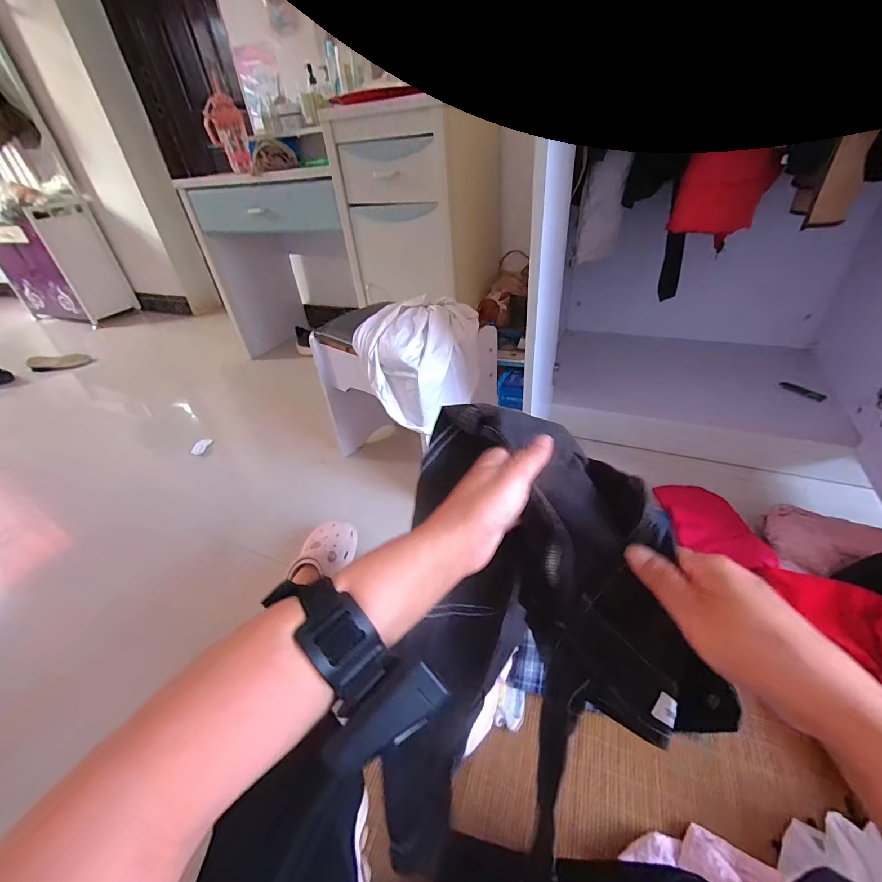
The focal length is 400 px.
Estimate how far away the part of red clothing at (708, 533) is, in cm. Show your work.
Edges: (653, 489), (778, 566)
Real size ≈ 29.6 cm
Size in the image = √((778 − 653)² + (566 − 489)²) = 147 px
Distance from the camera = focal length × real size / size in the image = 400 × 29.6 / 147 = 80.5 cm
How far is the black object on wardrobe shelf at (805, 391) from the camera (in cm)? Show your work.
Edges: (778, 383), (825, 400)
Real size ≈ 13.2 cm
Size in the image = √((825 − 778)² + (400 − 383)²) = 50 px
Distance from the camera = focal length × real size / size in the image = 400 × 13.2 / 50 = 105.6 cm
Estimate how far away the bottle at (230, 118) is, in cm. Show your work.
Edges: (212, 75), (235, 174)
Real size ≈ 33.8 cm
Size in the image = √((235 − 212)² + (174 − 75)²) = 102 px
Distance from the camera = focal length × real size / size in the image = 400 × 33.8 / 102 = 132.5 cm
